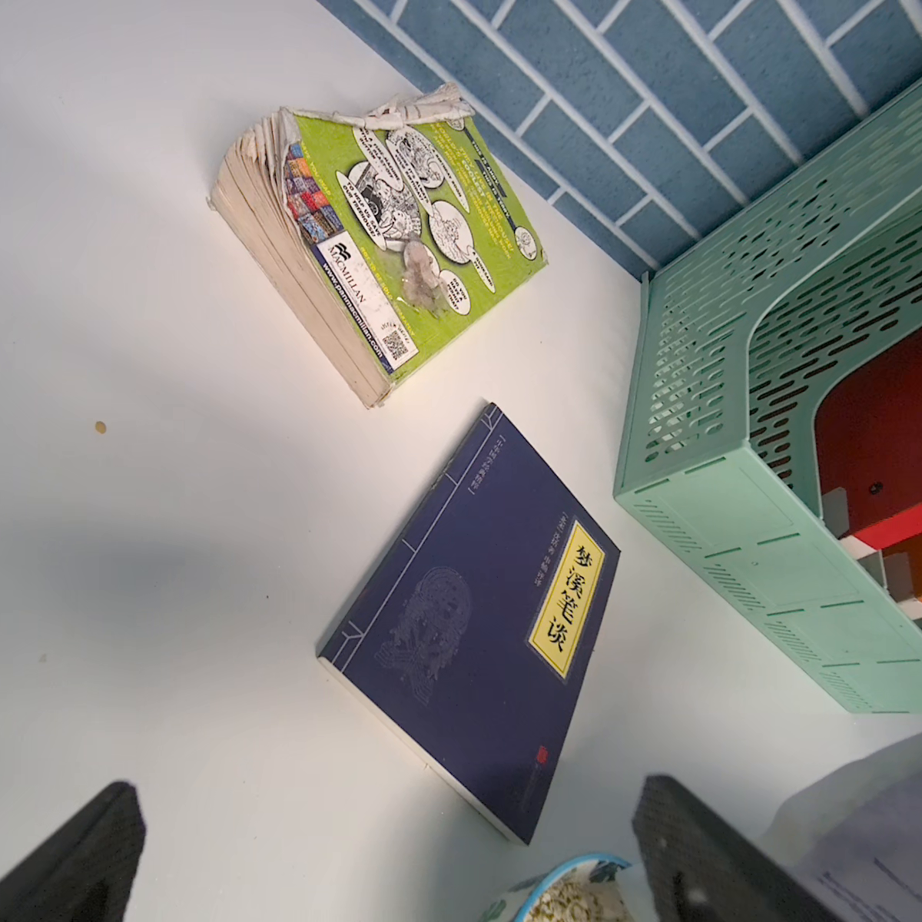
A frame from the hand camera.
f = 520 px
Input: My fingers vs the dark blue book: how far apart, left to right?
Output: Just about 1.4 inches to the right.
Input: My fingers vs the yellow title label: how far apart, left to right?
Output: Just about 4.3 inches to the right.
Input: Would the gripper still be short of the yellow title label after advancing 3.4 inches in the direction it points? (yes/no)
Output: Yes.
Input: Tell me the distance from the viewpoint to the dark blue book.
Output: Roughly 10.1 inches from the viewpoint.
